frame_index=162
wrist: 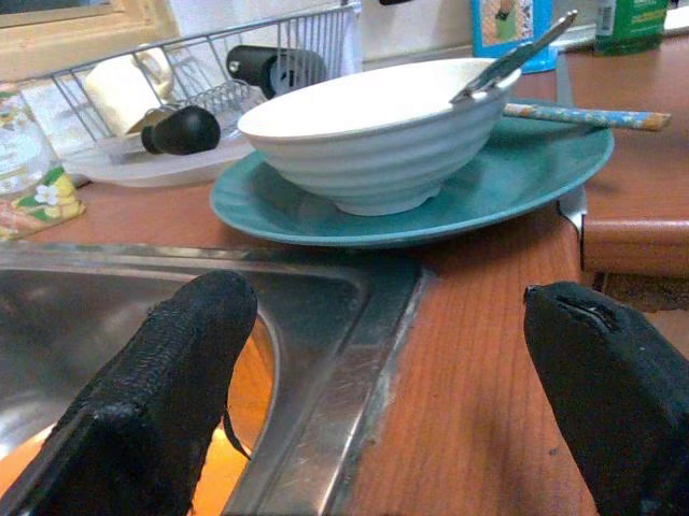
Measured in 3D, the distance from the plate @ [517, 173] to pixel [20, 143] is 40.6 cm.
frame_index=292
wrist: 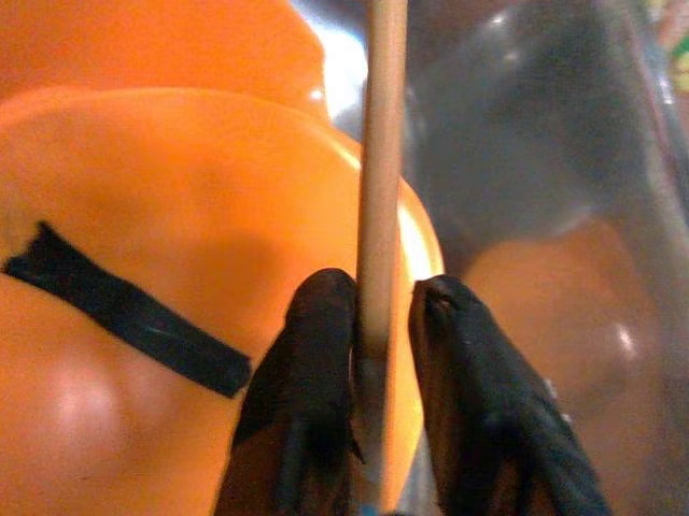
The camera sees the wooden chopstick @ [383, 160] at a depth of 8.5 cm.
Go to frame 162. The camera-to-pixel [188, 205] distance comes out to 37.9 cm.
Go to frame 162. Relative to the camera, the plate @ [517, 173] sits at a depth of 26.5 cm.
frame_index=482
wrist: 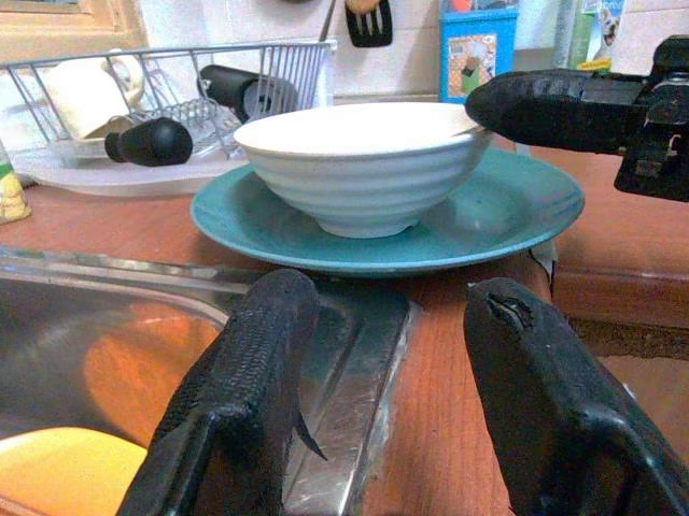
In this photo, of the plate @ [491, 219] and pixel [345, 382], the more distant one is the plate @ [491, 219].
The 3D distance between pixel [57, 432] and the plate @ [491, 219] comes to 34.0 cm.
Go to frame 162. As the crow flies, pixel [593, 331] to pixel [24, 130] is 46.1 cm.
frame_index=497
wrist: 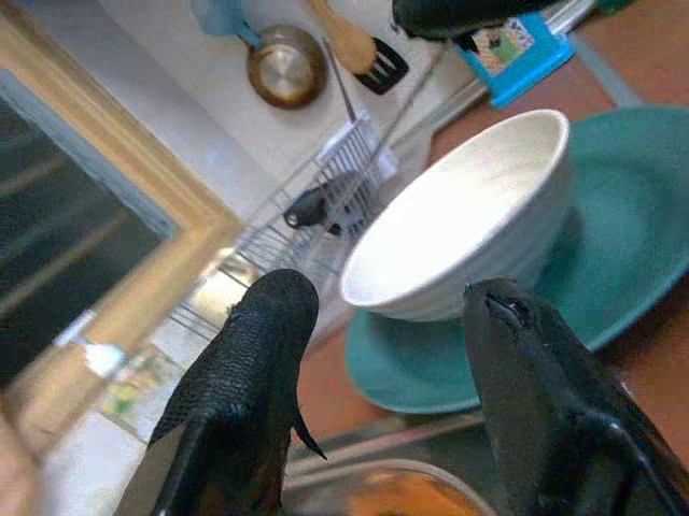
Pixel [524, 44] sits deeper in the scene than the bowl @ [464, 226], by 22.3 cm.
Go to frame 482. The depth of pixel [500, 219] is 27.2 cm.
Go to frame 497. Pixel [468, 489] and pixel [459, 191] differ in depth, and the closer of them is pixel [468, 489].
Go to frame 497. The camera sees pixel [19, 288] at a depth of 59.1 cm.
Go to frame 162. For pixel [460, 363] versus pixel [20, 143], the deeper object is pixel [20, 143].
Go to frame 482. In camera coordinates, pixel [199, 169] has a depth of 40.3 cm.
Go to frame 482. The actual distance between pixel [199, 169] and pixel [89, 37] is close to 36.8 cm.
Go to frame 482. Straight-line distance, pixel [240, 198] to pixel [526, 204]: 18.6 cm.
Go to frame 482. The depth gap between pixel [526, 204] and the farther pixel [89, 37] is 32.4 cm.
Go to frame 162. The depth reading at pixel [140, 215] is 38.3 cm.
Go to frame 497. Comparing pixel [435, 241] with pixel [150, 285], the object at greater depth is pixel [150, 285].
